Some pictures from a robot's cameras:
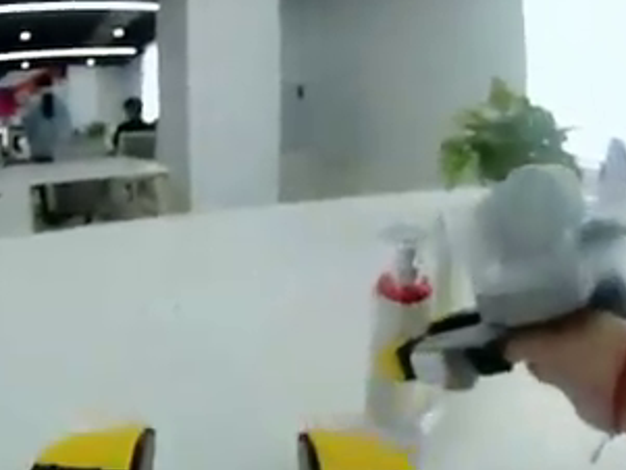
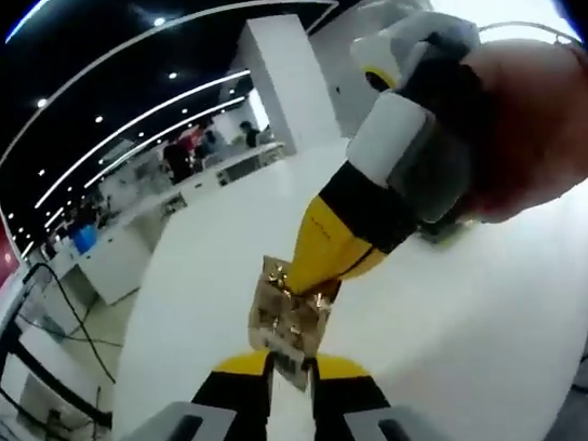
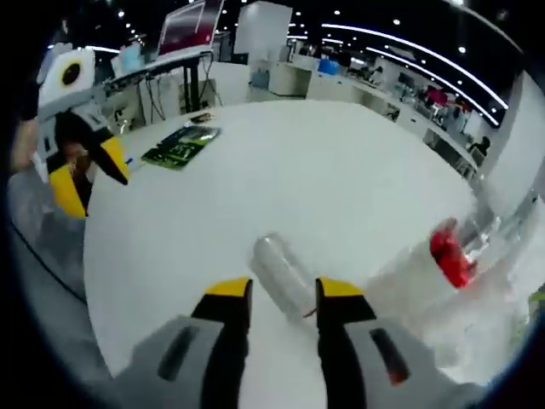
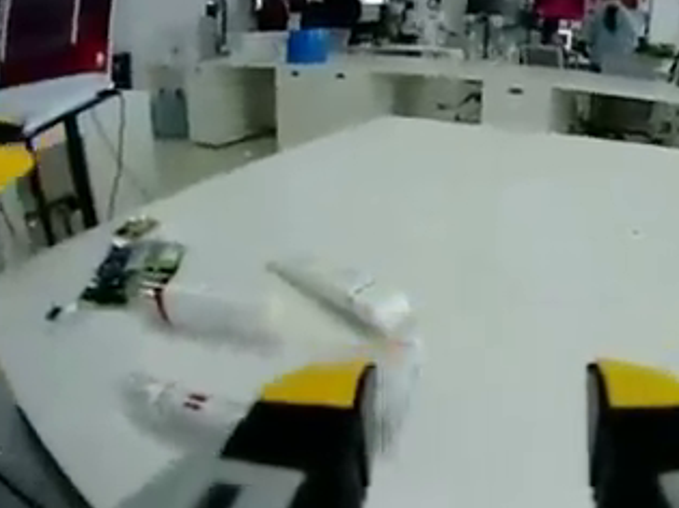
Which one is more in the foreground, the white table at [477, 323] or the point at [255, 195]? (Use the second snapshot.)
The white table at [477, 323]
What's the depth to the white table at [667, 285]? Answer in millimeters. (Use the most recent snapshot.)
Approximately 395 mm
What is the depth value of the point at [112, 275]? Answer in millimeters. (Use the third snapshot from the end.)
Approximately 1980 mm
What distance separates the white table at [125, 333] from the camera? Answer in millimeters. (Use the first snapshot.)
Approximately 490 mm
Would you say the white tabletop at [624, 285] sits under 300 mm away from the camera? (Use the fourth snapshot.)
No
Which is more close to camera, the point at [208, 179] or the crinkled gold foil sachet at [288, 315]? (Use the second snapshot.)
The crinkled gold foil sachet at [288, 315]
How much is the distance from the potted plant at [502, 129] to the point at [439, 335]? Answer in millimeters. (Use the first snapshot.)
Approximately 908 mm
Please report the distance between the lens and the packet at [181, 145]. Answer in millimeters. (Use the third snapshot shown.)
Approximately 295 mm
